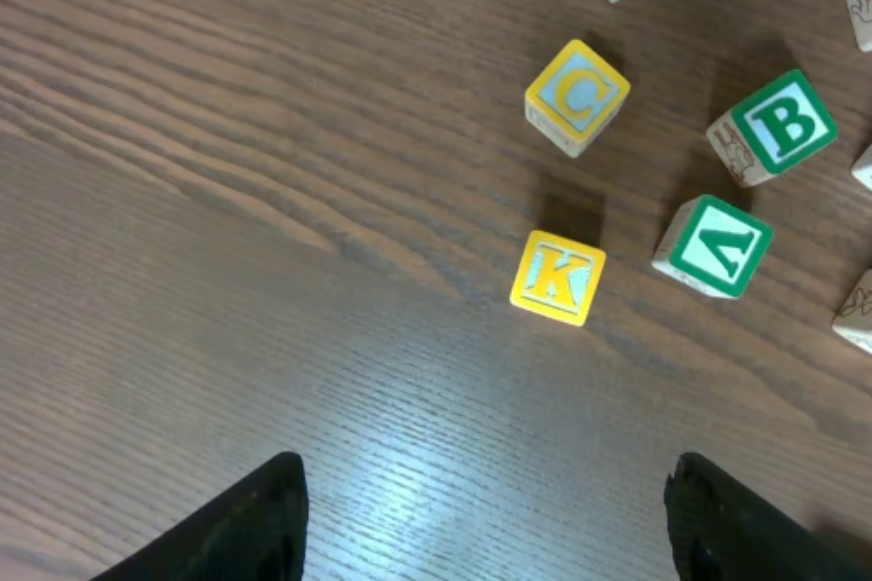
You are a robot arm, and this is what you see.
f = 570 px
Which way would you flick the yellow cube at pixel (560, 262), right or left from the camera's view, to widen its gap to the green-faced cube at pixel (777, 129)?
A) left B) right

A)

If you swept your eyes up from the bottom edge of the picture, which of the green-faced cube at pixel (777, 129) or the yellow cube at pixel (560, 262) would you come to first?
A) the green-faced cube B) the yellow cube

B)

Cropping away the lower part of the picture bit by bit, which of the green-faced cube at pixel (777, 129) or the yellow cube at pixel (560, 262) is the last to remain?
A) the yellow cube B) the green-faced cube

B)

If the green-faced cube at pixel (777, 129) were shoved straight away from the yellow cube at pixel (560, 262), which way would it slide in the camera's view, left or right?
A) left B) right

B)

